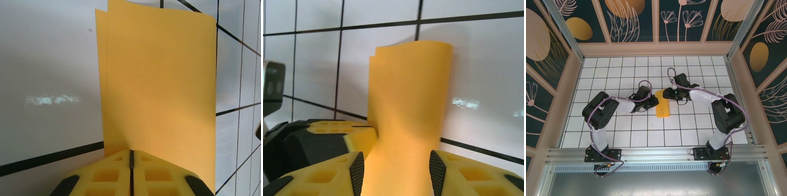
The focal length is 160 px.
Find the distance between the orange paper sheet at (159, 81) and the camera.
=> 4.4 inches
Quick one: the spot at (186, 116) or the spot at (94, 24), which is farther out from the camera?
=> the spot at (186, 116)
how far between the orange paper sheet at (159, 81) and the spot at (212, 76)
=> 3.5 inches
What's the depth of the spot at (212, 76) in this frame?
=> 6.6 inches
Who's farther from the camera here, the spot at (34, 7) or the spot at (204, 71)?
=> the spot at (204, 71)
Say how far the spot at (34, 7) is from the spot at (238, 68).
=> 10.4 inches
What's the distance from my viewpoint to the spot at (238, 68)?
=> 9.3 inches
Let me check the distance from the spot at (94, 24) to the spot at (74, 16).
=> 0.4 inches
